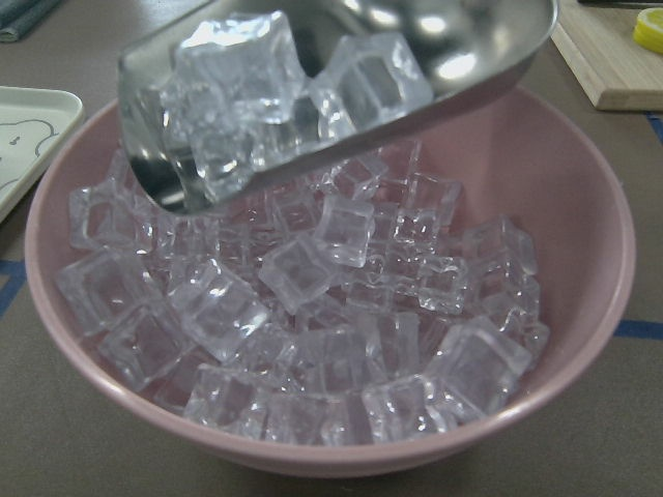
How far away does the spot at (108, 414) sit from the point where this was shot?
About 0.21 m

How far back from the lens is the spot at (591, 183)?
About 0.18 m

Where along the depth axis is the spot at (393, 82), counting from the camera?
About 0.14 m

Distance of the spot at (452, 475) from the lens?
About 0.19 m

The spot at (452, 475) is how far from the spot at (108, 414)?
About 0.15 m

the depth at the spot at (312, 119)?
About 0.14 m

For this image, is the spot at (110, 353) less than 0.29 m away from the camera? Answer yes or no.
Yes

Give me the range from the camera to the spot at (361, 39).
About 0.14 m

